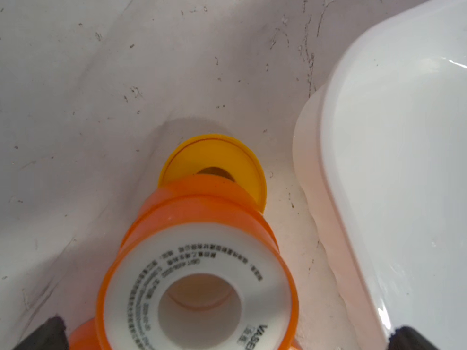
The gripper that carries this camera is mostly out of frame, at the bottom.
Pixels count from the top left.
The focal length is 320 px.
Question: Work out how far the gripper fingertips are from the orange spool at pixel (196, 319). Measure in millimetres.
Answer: About 36 mm

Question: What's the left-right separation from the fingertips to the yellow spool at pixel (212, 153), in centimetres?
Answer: 1.3 cm left

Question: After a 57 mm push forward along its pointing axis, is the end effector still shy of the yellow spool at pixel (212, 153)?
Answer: Yes

